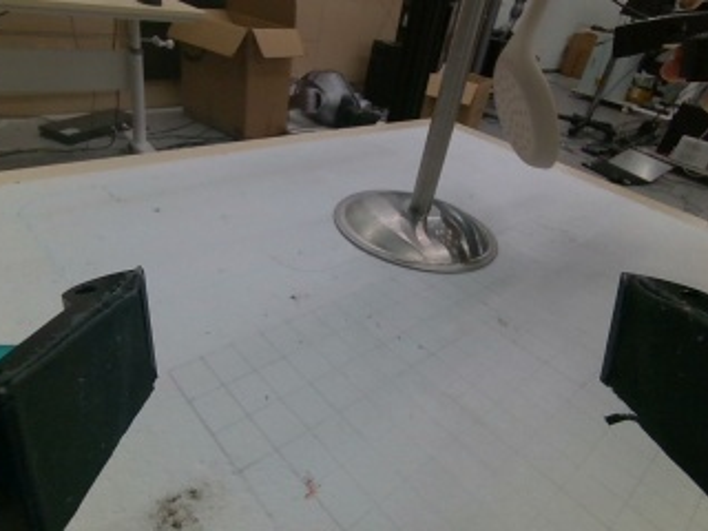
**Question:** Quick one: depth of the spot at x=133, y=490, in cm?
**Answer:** About 18.8 centimeters.

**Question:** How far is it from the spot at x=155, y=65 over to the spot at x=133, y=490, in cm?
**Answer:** About 260.4 centimeters.

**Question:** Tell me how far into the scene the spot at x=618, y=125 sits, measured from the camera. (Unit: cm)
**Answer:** About 368.3 centimeters.

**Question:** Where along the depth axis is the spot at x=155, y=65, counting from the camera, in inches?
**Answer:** About 92.9 inches.

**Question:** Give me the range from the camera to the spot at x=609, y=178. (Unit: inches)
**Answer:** About 111.2 inches.

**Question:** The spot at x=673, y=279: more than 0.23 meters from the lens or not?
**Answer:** Yes.

